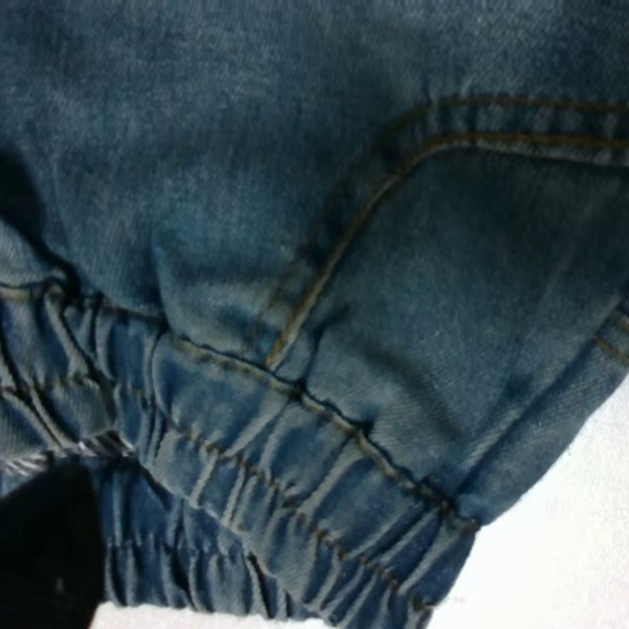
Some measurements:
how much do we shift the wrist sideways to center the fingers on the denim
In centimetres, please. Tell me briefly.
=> Best guess: 2.0 centimeters left.
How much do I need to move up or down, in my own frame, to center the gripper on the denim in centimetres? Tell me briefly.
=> About 1.3 centimeters up.
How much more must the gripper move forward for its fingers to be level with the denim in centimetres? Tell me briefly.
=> 7.6 centimeters more.
